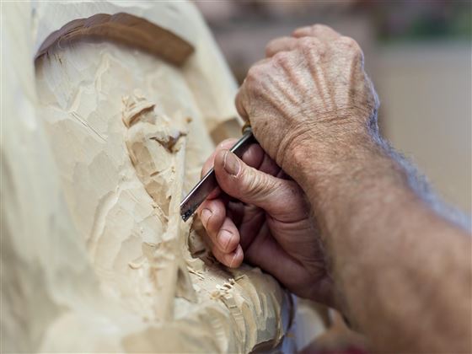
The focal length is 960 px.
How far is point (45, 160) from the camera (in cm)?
57.6
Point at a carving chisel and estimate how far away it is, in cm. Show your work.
Position in the image: (211, 178)
Edge pixels: (181, 216), (251, 129)
Size in pixels = sqrt((251 - 181)^2 + (216 - 129)^2) = 112 px
Physical size: about 8.0 cm
Distance from the camera = focal length * physical size / size in pixels = 960 * 8.0 / 112 = 68.6 cm
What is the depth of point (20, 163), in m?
0.572
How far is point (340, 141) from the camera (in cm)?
66.4
